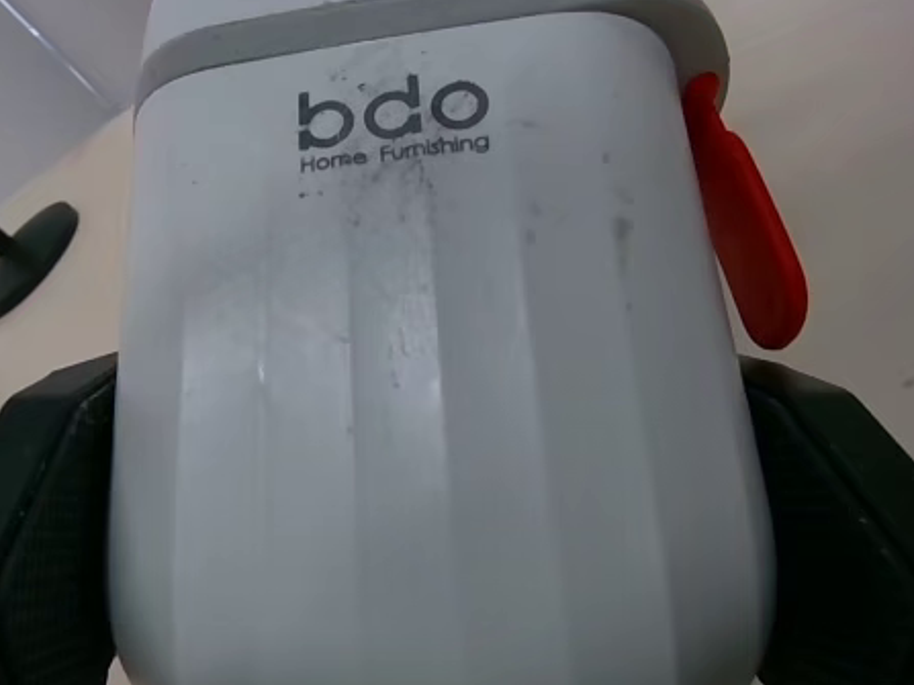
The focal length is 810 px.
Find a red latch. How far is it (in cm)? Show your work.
Location: (751, 240)
Edges: (689, 82), (791, 343)
Apparent size = √((791 − 689)² + (343 − 82)²) = 280 px
Real size ≈ 3.3 cm
Distance = focal length × real size ÷ apparent size = 810 × 3.3 ÷ 280 = 9.5 cm
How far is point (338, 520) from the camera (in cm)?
6.5
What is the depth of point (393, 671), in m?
0.062
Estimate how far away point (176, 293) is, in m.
0.079
